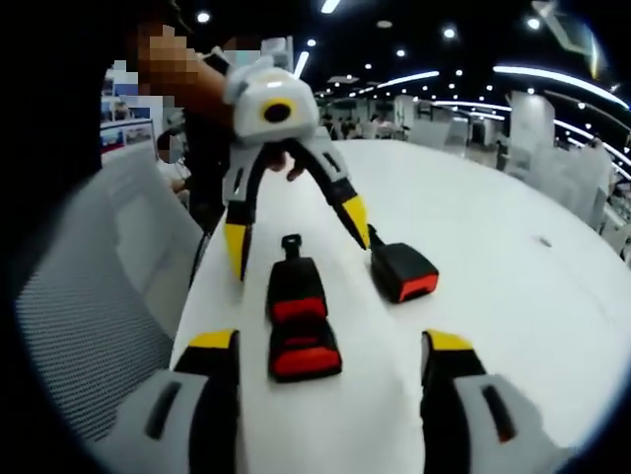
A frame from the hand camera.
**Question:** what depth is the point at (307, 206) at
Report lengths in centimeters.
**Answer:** 39.0 cm

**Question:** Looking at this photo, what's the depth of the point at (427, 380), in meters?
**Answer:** 0.064 m

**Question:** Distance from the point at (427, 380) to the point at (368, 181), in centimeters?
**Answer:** 50.7 cm

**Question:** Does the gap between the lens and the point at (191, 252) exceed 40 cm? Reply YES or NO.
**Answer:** NO

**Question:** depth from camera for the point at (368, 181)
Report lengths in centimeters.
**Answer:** 51.6 cm

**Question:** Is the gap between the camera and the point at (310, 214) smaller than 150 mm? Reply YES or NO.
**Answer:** NO

